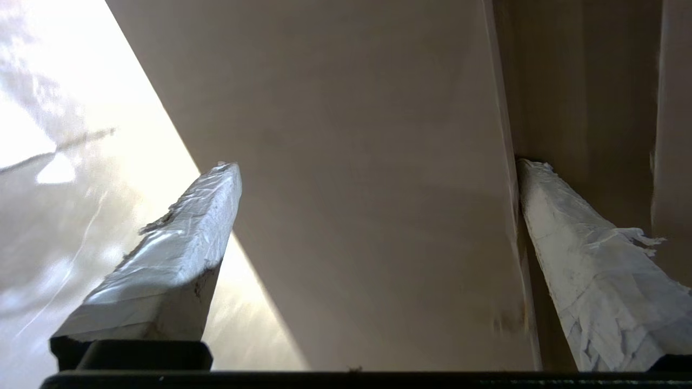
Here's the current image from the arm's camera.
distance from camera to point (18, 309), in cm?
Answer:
34.2 cm
